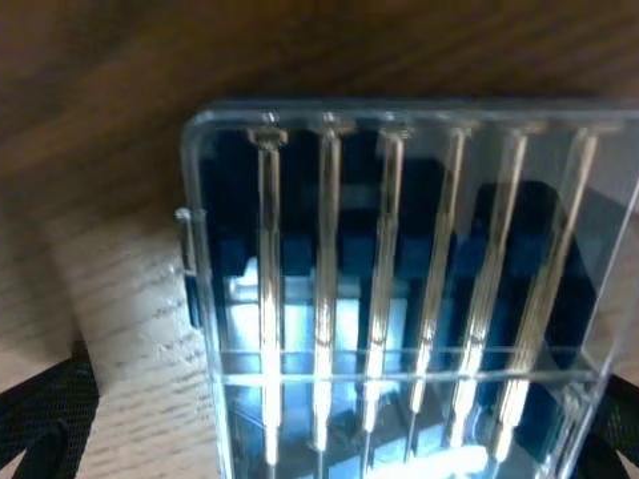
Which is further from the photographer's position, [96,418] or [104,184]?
[96,418]

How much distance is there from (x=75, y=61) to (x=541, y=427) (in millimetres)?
105

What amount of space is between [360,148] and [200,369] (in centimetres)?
6.0

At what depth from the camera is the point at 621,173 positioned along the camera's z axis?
77mm

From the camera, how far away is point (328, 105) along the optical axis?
0.070 metres

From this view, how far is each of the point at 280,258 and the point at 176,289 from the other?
25mm

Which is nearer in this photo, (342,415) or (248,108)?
(248,108)

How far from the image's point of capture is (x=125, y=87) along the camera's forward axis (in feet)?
0.225

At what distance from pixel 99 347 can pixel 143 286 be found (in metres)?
0.020

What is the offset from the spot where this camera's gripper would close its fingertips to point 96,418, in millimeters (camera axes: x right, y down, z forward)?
(-48, 8, 5)

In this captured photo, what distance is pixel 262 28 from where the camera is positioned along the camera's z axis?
0.217 ft

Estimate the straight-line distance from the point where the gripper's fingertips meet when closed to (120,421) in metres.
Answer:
0.044

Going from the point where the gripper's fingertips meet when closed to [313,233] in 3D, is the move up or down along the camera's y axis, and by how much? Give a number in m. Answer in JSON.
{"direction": "up", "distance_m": 0.035}

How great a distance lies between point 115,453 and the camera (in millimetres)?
106

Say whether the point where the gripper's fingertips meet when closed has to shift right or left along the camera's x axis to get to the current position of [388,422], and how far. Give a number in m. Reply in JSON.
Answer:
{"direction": "right", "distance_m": 0.019}

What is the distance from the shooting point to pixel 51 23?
0.209ft

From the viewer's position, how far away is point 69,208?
0.252ft

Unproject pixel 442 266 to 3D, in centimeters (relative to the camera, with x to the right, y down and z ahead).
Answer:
(2.2, 0.5, 7.7)

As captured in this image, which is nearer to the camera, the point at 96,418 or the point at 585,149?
the point at 585,149

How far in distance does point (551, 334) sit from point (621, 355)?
0.028 metres

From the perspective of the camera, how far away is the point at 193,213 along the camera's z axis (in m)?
0.074

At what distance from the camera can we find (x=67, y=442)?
84 mm

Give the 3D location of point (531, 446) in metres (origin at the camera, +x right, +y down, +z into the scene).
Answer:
(0.042, 0.041, 0.087)

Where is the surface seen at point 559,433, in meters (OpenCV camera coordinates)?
(0.043, 0.034, 0.079)

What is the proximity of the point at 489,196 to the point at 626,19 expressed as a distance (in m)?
0.033
